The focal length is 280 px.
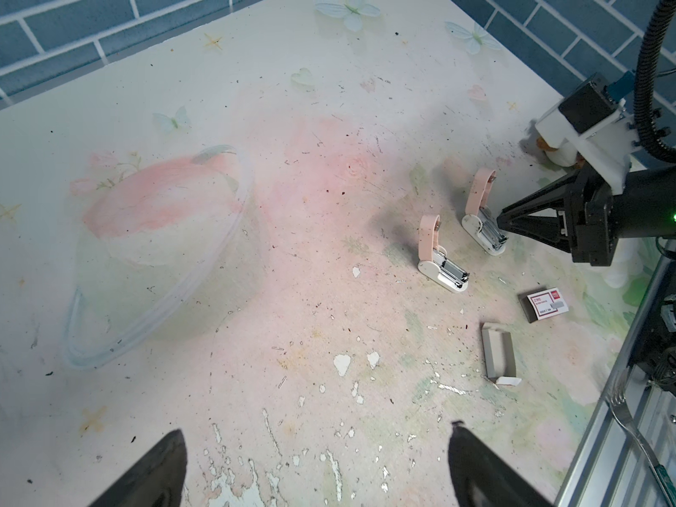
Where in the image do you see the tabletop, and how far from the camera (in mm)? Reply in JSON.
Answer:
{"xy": [316, 307], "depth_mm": 310}

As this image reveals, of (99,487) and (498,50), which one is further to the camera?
(498,50)

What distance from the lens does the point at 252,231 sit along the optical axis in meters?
0.326

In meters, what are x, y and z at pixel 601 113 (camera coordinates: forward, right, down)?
(0.258, 0.210, -0.104)

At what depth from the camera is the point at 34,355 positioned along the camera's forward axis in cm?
22.8

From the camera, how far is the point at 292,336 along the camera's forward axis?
29.2 centimetres

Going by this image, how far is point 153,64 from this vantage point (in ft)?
1.254

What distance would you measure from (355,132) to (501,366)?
337 mm

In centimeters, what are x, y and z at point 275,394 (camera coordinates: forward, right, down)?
(26.7, -6.2, 13.0)

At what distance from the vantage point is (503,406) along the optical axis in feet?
1.060

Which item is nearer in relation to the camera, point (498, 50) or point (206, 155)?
point (206, 155)

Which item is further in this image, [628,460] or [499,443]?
[628,460]

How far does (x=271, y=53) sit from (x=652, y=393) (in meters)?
0.667

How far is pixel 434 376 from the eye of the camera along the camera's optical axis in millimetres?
315

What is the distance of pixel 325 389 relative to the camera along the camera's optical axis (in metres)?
0.281

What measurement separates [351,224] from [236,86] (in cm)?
24.4

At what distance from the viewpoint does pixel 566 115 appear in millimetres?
271

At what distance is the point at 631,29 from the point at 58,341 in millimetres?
894
